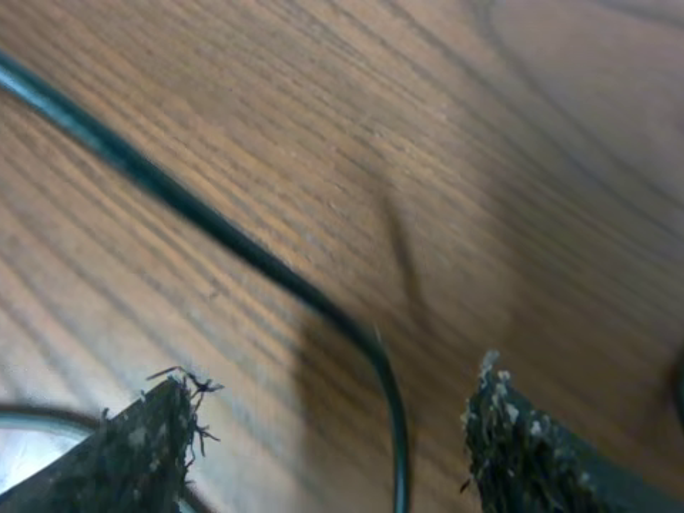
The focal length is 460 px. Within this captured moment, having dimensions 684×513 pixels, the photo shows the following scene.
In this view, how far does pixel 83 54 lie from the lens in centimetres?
17.0

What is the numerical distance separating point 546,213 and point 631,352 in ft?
0.182

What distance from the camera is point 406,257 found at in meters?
0.163

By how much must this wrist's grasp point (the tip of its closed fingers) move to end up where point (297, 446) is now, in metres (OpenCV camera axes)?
(-0.009, 0.025, 0.050)

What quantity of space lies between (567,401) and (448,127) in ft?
0.343

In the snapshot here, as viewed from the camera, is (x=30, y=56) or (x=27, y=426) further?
(x=30, y=56)

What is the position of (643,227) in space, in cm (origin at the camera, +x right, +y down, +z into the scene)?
(11.0, -1.1, 17.4)

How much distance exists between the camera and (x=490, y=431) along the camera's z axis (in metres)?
0.091

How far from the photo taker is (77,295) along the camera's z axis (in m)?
0.149

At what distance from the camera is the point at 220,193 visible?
162mm

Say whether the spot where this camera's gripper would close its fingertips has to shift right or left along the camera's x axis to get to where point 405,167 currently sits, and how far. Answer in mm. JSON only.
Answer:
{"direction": "right", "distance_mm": 28}

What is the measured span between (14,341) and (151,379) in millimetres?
47

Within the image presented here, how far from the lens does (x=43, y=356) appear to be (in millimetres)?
143

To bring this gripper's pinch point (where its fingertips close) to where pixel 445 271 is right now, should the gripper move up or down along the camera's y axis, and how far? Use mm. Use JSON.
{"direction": "up", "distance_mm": 29}

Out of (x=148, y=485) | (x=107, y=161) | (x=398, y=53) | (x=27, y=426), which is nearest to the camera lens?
(x=148, y=485)

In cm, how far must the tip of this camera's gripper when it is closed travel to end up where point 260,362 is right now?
5.9

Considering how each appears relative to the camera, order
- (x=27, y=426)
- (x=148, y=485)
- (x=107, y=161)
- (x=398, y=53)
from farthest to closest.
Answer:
(x=398, y=53)
(x=107, y=161)
(x=27, y=426)
(x=148, y=485)

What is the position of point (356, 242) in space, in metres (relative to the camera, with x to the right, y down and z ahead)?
(0.005, -0.005, 0.162)

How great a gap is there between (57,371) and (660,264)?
8.26 inches

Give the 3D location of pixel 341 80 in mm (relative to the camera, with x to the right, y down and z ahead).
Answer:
(0, -68, 177)

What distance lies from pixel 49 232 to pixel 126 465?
0.114m

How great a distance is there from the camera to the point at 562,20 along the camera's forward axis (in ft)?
0.634

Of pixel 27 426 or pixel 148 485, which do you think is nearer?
pixel 148 485

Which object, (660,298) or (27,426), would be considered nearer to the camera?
(27,426)

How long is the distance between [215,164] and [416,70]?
0.086 meters

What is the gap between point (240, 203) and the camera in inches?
6.37

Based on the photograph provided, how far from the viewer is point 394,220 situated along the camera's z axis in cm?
16.6
